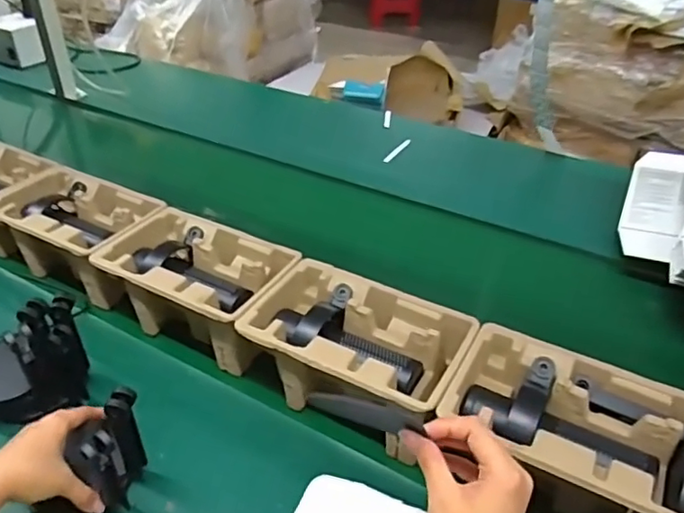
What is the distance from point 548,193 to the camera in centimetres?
110.0

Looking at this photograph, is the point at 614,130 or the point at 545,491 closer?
the point at 545,491

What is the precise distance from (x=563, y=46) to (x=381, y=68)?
0.681 meters

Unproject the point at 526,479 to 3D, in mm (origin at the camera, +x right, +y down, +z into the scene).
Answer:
(125, 151, 393)

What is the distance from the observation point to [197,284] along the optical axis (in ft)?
2.168

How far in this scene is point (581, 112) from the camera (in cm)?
206.4

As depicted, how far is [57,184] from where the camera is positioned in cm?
86.1

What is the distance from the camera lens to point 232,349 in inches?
26.74

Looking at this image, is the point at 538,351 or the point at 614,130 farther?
the point at 614,130

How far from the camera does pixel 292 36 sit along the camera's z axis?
274.8cm

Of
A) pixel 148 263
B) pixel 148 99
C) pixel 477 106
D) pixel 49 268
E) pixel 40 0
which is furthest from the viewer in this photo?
pixel 477 106

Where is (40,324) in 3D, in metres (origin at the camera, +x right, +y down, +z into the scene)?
(-0.305, 0.069, 0.578)

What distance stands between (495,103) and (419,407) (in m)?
2.053

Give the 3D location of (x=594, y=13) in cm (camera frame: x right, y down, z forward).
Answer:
(78.6, -75.9, 181.2)

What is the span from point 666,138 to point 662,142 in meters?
0.018

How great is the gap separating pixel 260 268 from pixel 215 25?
47.99 inches

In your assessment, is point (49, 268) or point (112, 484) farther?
point (49, 268)

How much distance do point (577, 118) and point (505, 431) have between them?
183.2 cm

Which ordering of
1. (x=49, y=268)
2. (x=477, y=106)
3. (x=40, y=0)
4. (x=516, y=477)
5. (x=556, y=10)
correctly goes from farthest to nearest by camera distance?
(x=477, y=106), (x=556, y=10), (x=40, y=0), (x=49, y=268), (x=516, y=477)

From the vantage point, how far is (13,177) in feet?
2.911

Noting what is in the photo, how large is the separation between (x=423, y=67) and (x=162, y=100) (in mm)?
1214

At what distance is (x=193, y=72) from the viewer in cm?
162.3

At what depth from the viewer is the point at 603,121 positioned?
201.8 centimetres
